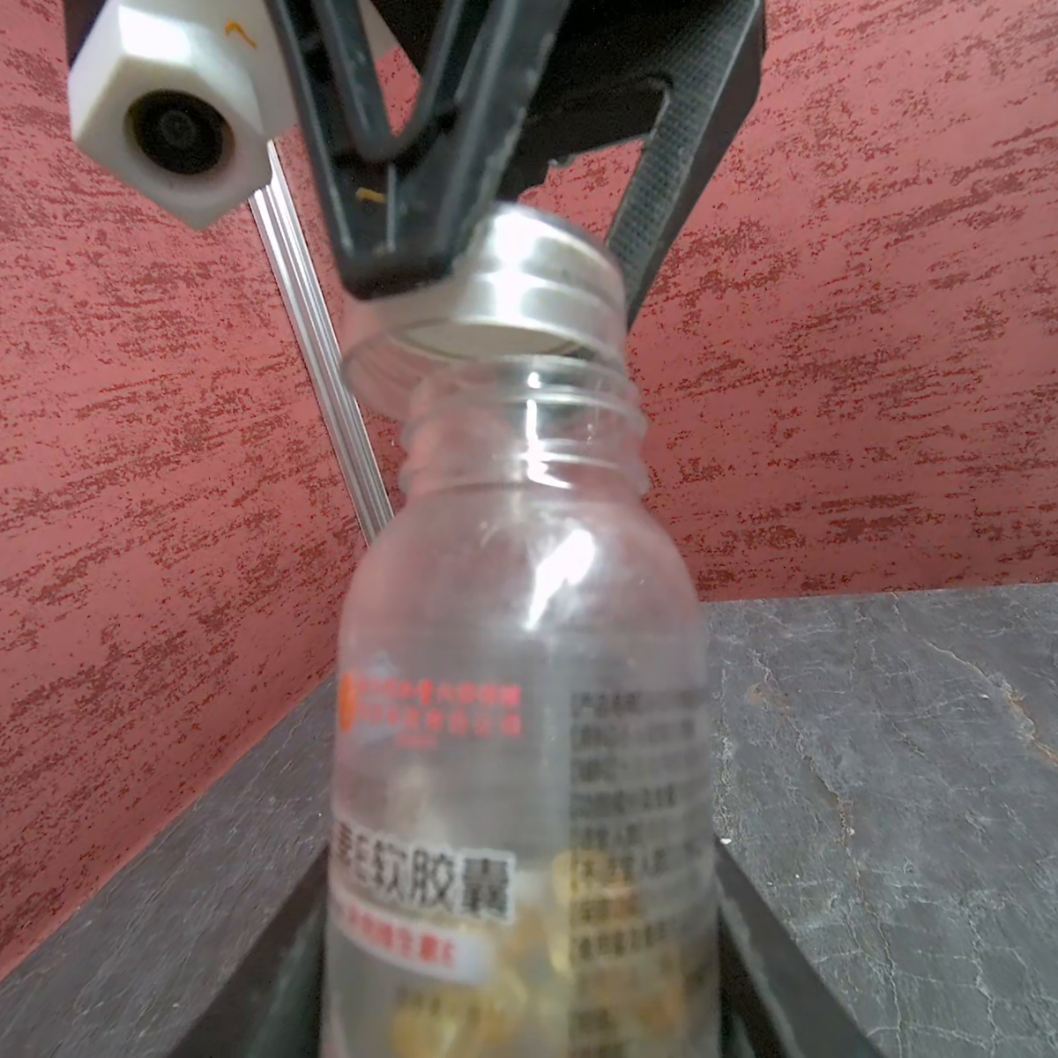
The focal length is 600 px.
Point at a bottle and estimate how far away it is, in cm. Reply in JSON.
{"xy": [522, 923], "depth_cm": 5.7}
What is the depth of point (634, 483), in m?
0.08
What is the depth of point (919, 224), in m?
0.47
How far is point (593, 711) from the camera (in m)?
0.06
